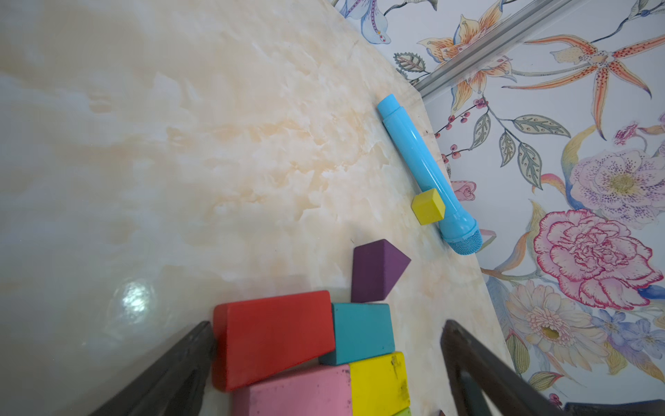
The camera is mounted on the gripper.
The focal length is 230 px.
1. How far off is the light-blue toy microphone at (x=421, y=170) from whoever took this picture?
Approx. 31.2 cm.
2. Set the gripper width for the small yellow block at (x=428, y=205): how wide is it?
Approx. 3.7 cm.
